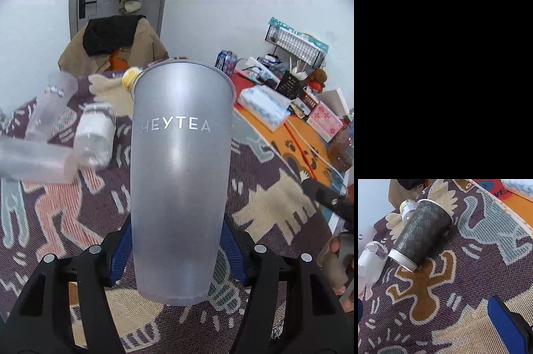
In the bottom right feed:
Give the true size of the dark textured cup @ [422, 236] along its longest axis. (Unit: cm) 13.5 cm
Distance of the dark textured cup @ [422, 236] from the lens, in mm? 294 mm
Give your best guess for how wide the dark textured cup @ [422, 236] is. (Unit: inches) 2.9 in
